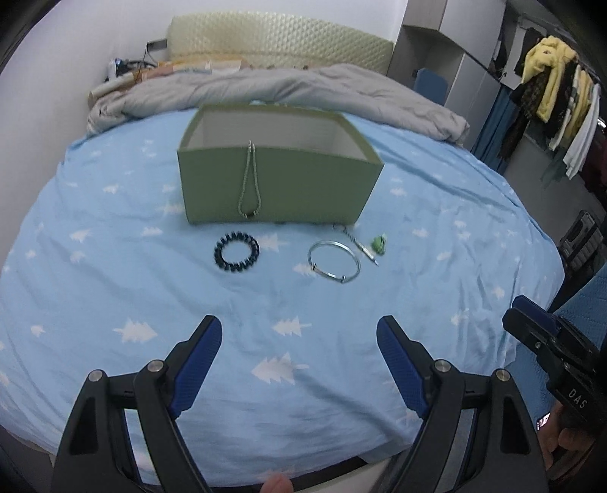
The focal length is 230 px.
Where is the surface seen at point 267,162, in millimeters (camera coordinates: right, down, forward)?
(-35, -101, 241)

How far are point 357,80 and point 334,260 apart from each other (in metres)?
1.194

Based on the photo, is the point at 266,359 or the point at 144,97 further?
the point at 144,97

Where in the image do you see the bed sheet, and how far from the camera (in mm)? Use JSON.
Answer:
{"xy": [113, 288], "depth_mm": 203}

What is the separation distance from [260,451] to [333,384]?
9.1 centimetres

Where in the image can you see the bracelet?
(235, 251)

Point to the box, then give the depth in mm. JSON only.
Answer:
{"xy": [279, 186], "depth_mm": 268}

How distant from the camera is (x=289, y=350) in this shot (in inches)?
7.99

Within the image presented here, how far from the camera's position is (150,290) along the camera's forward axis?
0.215m

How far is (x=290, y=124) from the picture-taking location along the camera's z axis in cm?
36.5

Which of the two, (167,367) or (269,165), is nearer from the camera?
(167,367)

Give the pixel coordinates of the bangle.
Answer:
(334, 261)

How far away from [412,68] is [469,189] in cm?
186.4

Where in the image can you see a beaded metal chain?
(250, 182)

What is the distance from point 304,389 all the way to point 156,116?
77.8cm

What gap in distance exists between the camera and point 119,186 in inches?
12.29

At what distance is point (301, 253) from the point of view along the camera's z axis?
28.4 centimetres

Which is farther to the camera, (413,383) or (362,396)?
(362,396)

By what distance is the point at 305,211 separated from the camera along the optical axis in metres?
0.305

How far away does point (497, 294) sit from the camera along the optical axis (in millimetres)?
289

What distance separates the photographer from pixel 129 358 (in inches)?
6.38

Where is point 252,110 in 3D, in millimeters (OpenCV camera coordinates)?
(-78, -240, 331)
